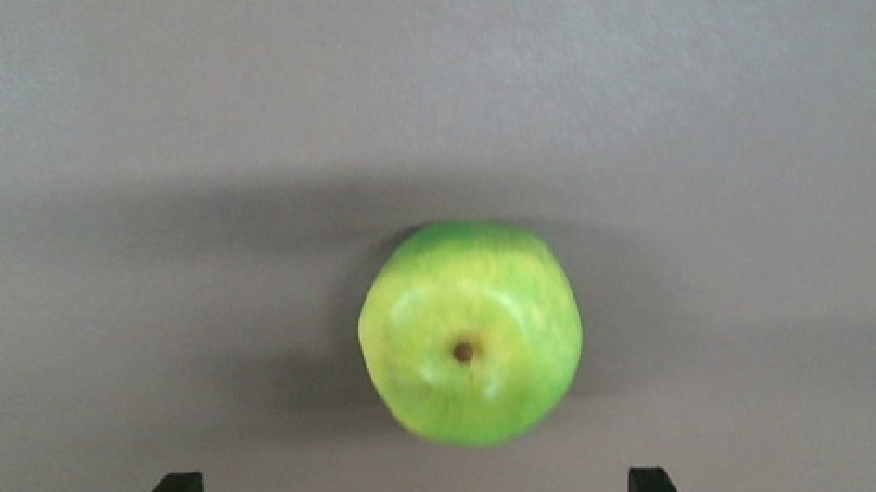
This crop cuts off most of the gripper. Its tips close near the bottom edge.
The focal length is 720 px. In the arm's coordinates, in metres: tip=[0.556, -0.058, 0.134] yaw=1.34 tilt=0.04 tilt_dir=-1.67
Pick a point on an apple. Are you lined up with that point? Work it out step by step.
Apple: at (470, 331)
Spot straight below the gripper: (437, 380)
Gap right in the picture ≈ 0.011 m
Gap up in the picture ≈ 0.016 m
Picture right, in the arm's axes = (cos(yaw), sin(yaw)) = (cos(1.34), sin(1.34)) = (0.229, 0.973)
Picture up, in the arm's axes = (-sin(yaw), cos(yaw)) = (-0.973, 0.229)
Move = gap right × picture right + gap up × picture up = 0.011 × (0.229, 0.973) + 0.016 × (-0.973, 0.229) = (-0.013, 0.014) m
Goal = tip + move = (0.556, -0.058) + (-0.013, 0.014) = (0.543, -0.044) m
Distance to move = √((-0.013)² + 0.014²) = 0.019 m
Lined up (within 0.02 m)? 0.019 < 0.02, so yes
